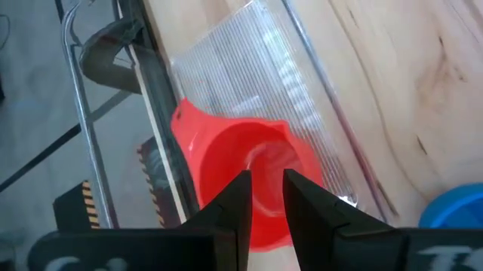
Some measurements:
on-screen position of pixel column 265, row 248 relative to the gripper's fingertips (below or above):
Below.
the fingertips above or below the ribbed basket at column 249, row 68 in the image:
Below.
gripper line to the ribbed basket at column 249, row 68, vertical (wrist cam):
1.6 in up.
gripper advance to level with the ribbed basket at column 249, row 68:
5.2 in.
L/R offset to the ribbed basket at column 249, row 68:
0.2 in to the left.
